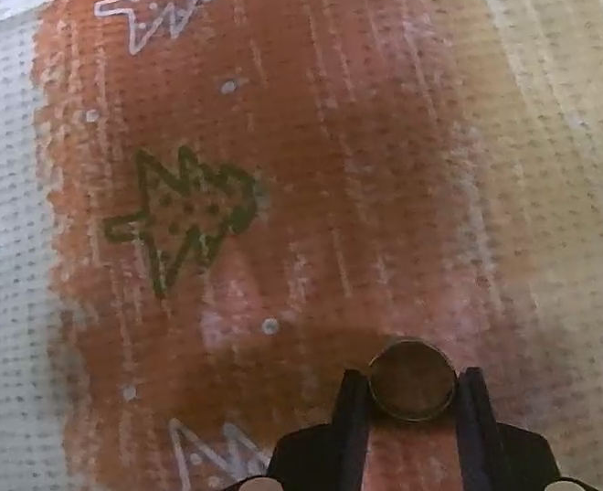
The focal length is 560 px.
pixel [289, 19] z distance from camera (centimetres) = 14.2
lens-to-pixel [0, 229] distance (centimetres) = 14.6
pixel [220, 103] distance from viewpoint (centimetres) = 14.1
